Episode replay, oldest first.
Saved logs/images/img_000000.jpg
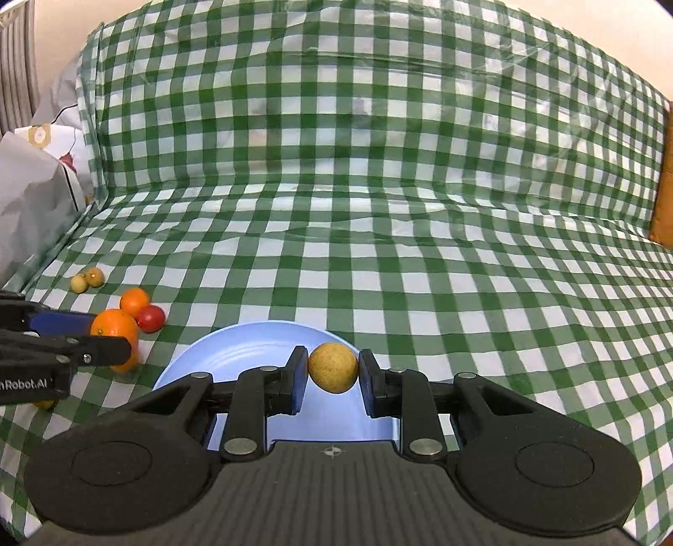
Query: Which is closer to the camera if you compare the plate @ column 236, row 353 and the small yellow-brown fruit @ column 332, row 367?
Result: The small yellow-brown fruit.
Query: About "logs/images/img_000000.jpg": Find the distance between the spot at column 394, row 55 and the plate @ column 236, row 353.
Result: Somewhere around 0.519 m.
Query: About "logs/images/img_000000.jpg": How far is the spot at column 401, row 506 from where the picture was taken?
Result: Somewhere near 0.041 m.
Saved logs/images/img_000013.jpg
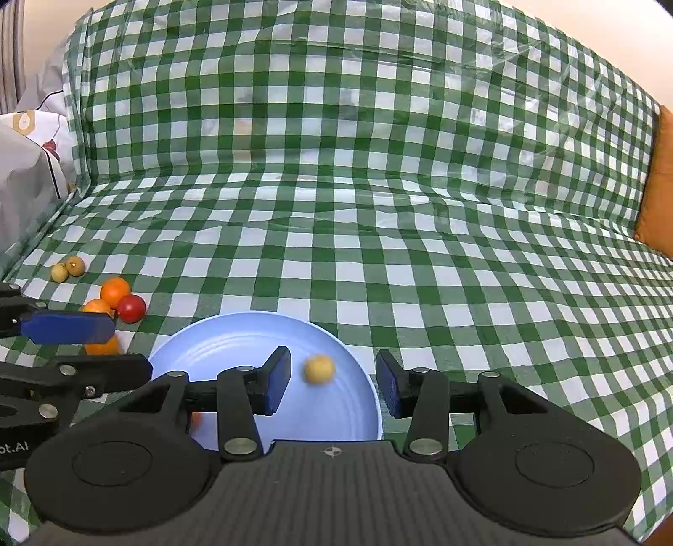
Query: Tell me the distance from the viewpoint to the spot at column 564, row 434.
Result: The spot at column 564, row 434 sits about 0.050 m away.
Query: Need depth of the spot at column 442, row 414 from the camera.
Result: 0.070 m from the camera.
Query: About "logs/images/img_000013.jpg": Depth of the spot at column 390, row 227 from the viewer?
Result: Roughly 0.439 m.
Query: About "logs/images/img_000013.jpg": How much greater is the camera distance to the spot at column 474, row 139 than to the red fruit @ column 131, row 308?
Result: Looks like 0.223 m.
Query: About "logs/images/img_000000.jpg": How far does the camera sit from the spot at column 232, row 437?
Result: About 0.059 m from the camera.
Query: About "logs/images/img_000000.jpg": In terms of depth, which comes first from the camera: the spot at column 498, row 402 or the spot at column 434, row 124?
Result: The spot at column 498, row 402, I think.
